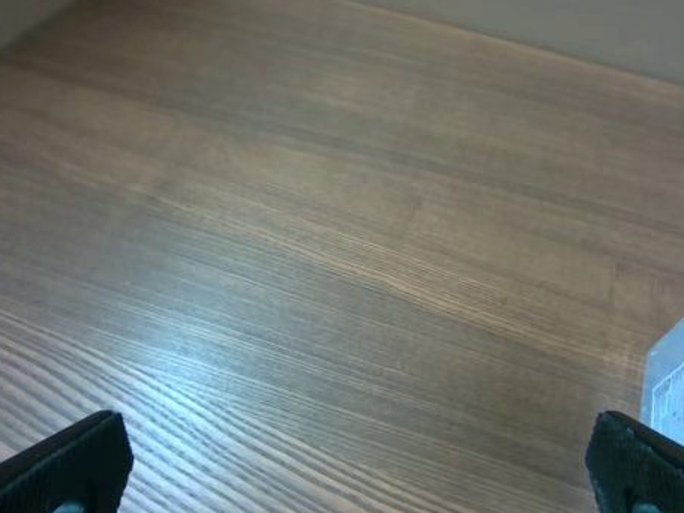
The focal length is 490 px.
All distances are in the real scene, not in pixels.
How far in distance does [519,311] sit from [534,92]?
0.898ft

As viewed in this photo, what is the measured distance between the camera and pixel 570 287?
14.28 inches

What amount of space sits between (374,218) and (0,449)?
289 mm

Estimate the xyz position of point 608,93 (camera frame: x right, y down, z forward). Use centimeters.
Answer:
(28.5, -17.4, 50.8)

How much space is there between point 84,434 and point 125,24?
0.588 m

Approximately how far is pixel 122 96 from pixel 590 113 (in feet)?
1.534

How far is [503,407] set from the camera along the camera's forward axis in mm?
308

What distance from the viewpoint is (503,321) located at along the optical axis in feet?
1.129

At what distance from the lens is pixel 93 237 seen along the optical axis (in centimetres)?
38.0

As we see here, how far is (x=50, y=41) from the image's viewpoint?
1.742 ft

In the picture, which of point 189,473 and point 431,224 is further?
point 431,224

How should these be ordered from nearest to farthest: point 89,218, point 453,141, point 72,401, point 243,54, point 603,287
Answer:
point 72,401, point 603,287, point 89,218, point 453,141, point 243,54

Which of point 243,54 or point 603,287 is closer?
point 603,287

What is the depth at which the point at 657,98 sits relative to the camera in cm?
50.7

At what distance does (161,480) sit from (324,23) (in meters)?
0.501

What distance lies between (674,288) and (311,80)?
383mm

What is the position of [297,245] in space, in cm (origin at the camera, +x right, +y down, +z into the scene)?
(-3.4, -0.9, 38.0)

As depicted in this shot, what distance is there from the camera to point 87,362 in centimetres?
32.1

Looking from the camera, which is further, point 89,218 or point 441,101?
point 441,101

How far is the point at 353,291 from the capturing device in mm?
357

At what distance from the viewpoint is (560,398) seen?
312 millimetres

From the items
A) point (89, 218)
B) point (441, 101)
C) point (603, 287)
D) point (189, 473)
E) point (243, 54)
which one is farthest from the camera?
point (243, 54)

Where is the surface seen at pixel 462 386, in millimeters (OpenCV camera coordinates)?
(80, 85, 316)
